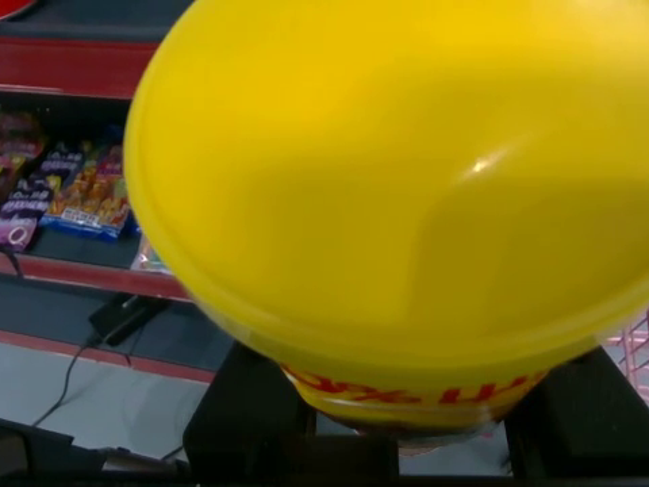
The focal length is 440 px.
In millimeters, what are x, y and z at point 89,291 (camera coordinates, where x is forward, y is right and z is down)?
(1214, -604, 125)

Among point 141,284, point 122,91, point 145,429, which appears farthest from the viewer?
point 145,429

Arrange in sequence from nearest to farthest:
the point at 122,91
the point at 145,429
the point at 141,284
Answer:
the point at 122,91
the point at 141,284
the point at 145,429

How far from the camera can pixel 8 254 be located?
2.680 feet

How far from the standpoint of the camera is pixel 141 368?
3.775ft

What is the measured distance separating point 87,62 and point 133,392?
1.009 metres

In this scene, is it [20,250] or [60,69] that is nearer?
[60,69]

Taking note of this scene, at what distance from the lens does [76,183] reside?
2.743ft

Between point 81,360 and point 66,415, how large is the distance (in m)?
0.136

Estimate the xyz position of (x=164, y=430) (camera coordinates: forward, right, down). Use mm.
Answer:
(1112, -383, 452)

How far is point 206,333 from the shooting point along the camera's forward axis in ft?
3.682

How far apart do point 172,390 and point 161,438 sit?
0.367 feet

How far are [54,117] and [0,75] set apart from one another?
0.632 metres

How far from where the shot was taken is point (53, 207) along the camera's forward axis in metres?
0.818

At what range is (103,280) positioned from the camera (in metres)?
0.785

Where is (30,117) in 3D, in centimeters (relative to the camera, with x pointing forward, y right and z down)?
(96.9, -59.9, -26.0)

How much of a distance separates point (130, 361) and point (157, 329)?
0.099 metres

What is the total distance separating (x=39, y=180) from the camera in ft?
2.909

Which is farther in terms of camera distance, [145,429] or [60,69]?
[145,429]

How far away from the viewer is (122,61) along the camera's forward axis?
34.4 centimetres

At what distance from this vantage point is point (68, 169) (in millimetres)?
879

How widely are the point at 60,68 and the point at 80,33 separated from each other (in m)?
0.034

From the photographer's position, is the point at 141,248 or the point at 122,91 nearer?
the point at 122,91
